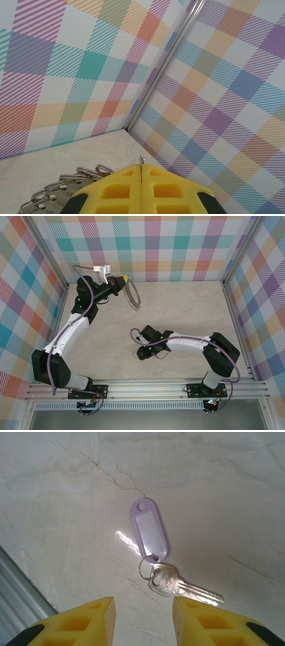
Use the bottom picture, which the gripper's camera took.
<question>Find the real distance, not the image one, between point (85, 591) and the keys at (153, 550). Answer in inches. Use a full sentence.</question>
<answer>Between point (85, 591) and the keys at (153, 550), the distance is 3.2 inches.</answer>
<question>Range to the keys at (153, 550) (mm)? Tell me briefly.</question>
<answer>The keys at (153, 550) sits 129 millimetres from the camera.</answer>
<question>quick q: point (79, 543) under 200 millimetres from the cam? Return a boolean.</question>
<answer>True</answer>
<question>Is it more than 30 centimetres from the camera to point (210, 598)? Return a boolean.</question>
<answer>False</answer>
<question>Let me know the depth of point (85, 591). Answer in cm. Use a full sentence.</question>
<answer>From the viewpoint of this photo, point (85, 591) is 16.4 centimetres away.</answer>
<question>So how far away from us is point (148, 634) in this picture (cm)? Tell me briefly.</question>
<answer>From the lens, point (148, 634) is about 14.1 centimetres away.</answer>
